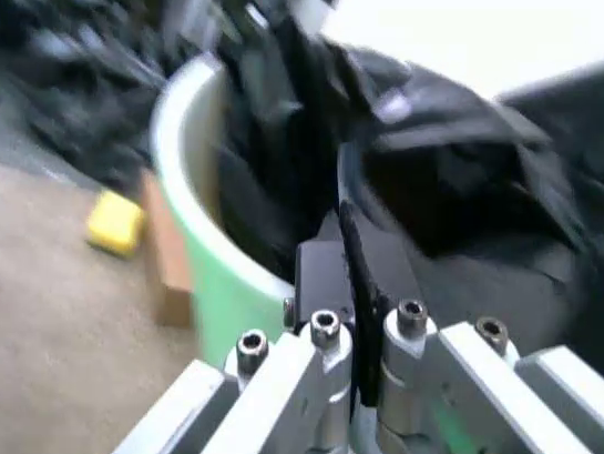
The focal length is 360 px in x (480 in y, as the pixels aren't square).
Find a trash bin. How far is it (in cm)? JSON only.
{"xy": [180, 124], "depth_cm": 21.9}
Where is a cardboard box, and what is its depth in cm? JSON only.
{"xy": [172, 304], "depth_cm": 56.2}
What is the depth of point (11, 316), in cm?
44.1
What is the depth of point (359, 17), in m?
0.716
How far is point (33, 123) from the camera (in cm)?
70.4
